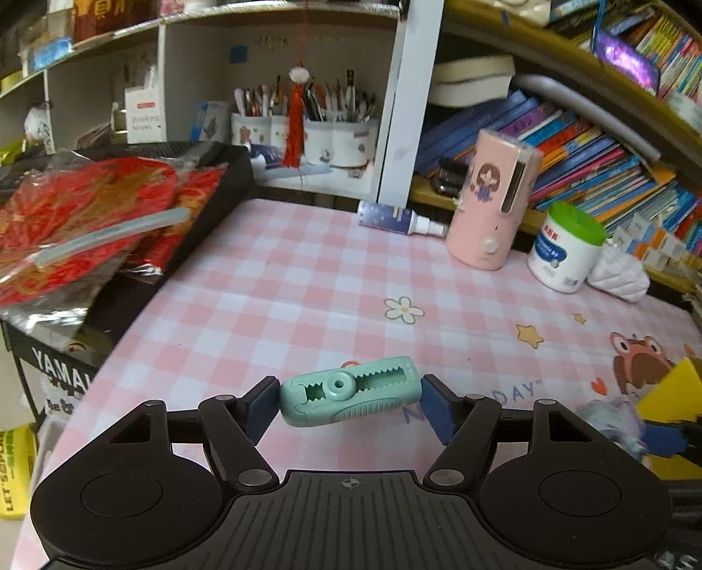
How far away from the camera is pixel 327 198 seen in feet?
1.665

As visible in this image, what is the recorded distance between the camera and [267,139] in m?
0.554

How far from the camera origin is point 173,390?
214 mm

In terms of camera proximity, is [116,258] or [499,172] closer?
[116,258]

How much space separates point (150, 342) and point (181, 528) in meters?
0.247

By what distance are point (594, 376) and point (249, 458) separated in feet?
1.156

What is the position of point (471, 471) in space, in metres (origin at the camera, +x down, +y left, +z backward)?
(0.037, -0.026, -0.062)

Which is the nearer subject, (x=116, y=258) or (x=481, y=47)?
(x=116, y=258)

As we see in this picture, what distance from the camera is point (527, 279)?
390mm

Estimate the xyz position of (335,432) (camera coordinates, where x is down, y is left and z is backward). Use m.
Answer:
(0.089, 0.012, -0.212)

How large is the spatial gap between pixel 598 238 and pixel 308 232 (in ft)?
1.212

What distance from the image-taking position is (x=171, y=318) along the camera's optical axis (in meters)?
0.266

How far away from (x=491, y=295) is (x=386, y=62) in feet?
1.662

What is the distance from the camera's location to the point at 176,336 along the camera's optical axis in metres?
0.253

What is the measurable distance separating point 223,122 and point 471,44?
478 millimetres

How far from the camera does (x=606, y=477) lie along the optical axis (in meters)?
0.048

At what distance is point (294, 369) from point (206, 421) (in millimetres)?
165

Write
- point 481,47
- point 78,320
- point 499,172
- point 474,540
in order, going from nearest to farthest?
point 474,540 < point 78,320 < point 499,172 < point 481,47

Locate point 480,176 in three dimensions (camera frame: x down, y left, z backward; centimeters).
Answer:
(-14.0, -14.2, -32.8)

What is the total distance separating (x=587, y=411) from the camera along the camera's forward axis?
0.230m

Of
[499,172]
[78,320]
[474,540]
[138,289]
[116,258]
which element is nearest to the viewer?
[474,540]

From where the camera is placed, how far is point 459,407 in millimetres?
105
